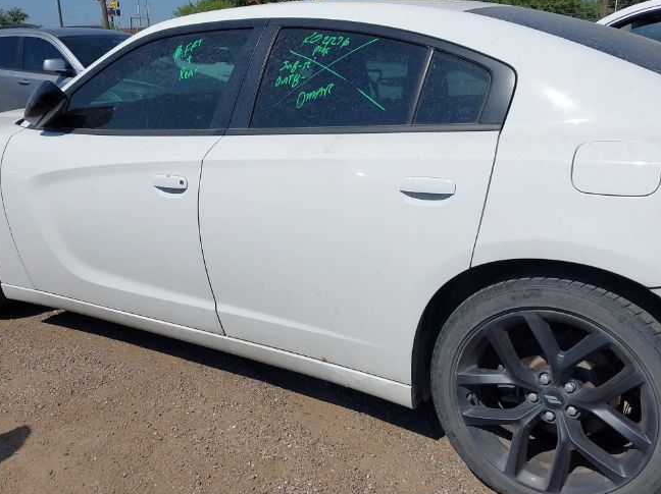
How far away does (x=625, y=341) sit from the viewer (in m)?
2.07

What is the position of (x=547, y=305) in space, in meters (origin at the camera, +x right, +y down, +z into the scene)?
(0.67, 0.18, 2.17)

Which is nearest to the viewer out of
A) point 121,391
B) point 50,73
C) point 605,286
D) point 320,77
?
point 605,286

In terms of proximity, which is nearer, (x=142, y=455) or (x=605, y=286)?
(x=605, y=286)

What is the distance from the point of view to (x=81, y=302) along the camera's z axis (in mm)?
3439

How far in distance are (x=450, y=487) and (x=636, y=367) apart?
0.84 m

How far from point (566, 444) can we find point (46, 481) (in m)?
1.88

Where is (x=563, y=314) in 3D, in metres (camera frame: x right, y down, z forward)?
(0.71, 0.21, 2.16)

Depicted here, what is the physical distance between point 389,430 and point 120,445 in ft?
3.60

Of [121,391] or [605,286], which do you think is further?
[121,391]

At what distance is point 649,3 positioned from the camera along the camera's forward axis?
6.76 metres

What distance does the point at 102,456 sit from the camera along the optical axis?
2.77 metres

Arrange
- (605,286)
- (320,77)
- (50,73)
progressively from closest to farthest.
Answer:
(605,286)
(320,77)
(50,73)

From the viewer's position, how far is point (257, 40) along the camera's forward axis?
289 cm

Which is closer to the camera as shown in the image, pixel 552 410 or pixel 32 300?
pixel 552 410

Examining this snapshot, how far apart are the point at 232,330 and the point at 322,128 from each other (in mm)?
936

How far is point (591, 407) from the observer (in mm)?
2219

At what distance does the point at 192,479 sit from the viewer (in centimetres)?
262

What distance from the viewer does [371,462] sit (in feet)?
8.85

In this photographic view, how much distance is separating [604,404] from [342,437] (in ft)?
3.57

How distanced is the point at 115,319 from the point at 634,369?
2.32 m

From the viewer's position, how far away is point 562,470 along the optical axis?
2.30 metres

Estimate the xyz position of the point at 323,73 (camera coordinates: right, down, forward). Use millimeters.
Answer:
(-26, -665, 2704)
